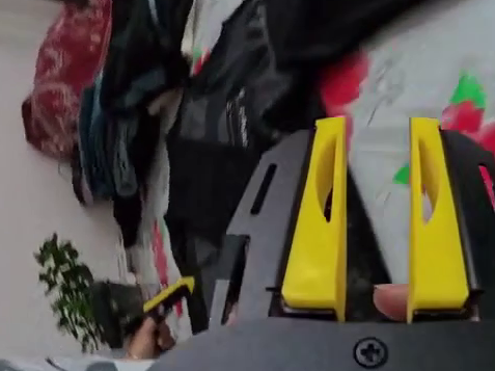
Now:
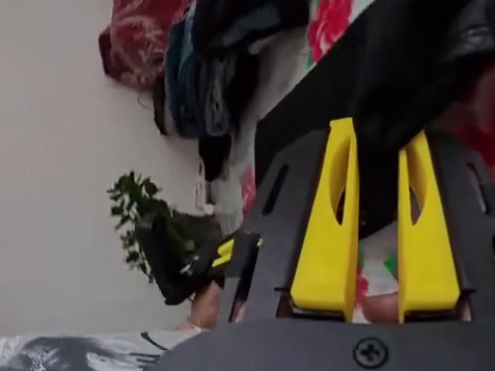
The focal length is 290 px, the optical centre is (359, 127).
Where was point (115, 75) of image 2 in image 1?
[36, 142]
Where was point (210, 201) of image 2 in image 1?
[131, 270]
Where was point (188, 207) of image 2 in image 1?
[111, 275]
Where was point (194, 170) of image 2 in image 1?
[114, 240]
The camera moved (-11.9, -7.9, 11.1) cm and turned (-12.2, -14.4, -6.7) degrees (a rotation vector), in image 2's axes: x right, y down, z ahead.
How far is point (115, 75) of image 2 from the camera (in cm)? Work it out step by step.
Match in image 1: (36, 142)
Lens distortion: too large to triangulate
Depth by eye ≈ 121.9 cm
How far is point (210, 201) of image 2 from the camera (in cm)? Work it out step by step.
Match in image 1: (131, 270)
Lens distortion: too large to triangulate
Depth by eye ≈ 136.0 cm
